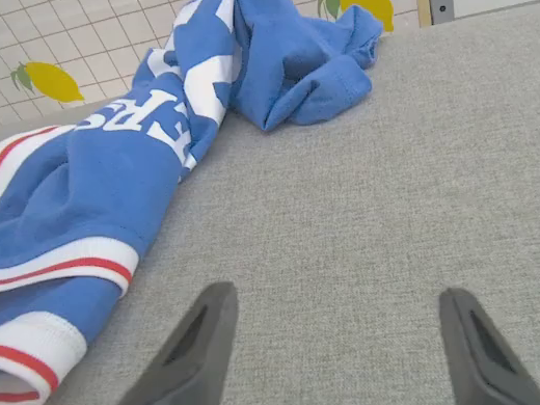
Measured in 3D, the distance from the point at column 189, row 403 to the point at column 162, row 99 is 23.2 centimetres.
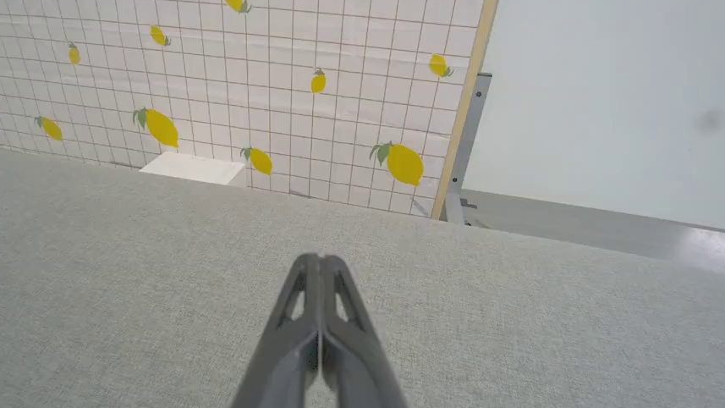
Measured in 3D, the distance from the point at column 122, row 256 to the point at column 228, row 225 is 9.8 centimetres.
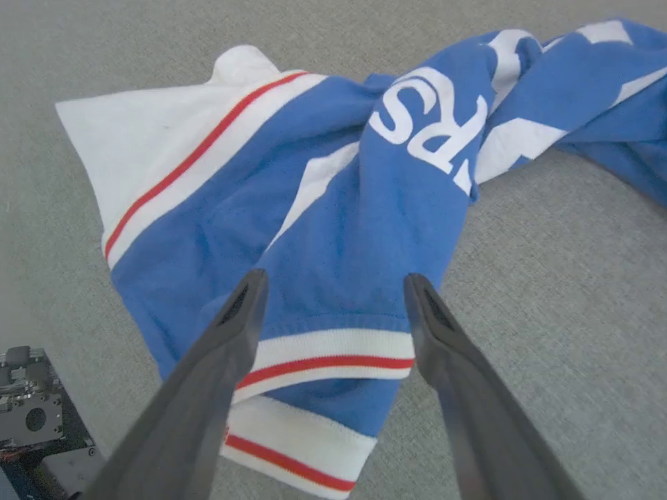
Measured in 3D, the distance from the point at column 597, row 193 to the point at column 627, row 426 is 9.9 centimetres.
